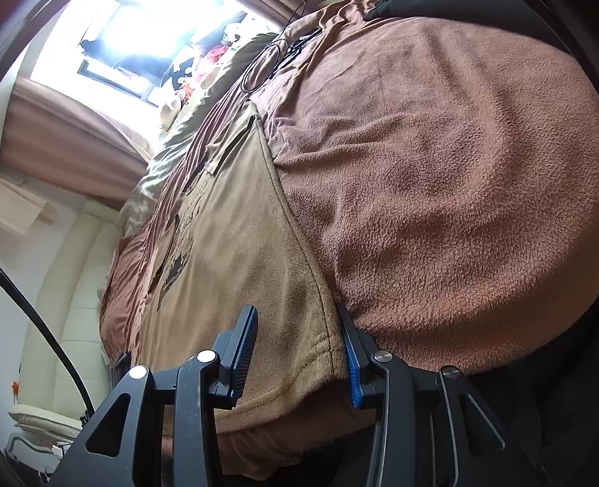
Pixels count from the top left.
Prompt: Is it the spot at (307, 252) or the spot at (381, 315) that's farther from the camera?
Response: spot at (307, 252)

Prompt: Is the spot at (99, 156) at a shallower depth than the blanket seen at (450, 165)? True or false?
Response: false

Prompt: Is the spot at (423, 388) further away from the camera than the spot at (273, 152)? True or false?
Response: false

